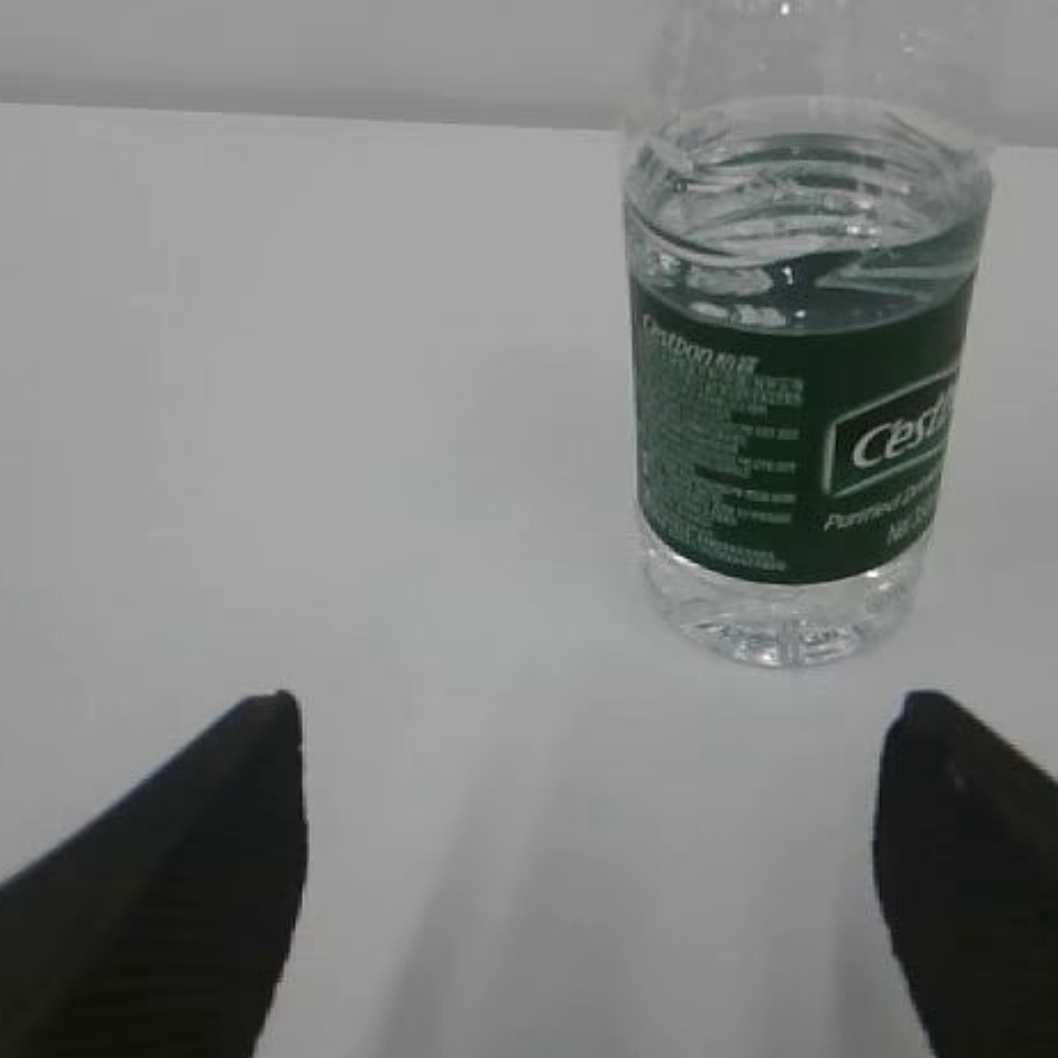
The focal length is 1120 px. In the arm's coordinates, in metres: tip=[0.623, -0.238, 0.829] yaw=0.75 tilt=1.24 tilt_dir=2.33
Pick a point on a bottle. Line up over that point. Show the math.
Bottle: pixel (809, 149)
Where the gripper would land: (595, 1028)
Error right in the picture: about 0.035 m
Error up in the picture: about 0.082 m
Picture right, in the arm's axes = (cos(yaw), sin(yaw)) = (cos(0.75), sin(0.75)) = (0.732, 0.682)
Picture up, in the arm's axes = (-sin(yaw), cos(yaw)) = (-0.682, 0.732)
Move = error right * picture right + error up * picture up = 0.035 * (0.732, 0.682) + 0.082 * (-0.682, 0.732) = (-0.030, 0.084) m
Target = tip + move = (0.623, -0.238) + (-0.030, 0.084) = (0.593, -0.154) m
Distance to move = sqrt((-0.030)^2 + 0.084^2) = 0.089 m
Lined up to begin with (within 0.02 m)? 0.089 >= 0.02, so no
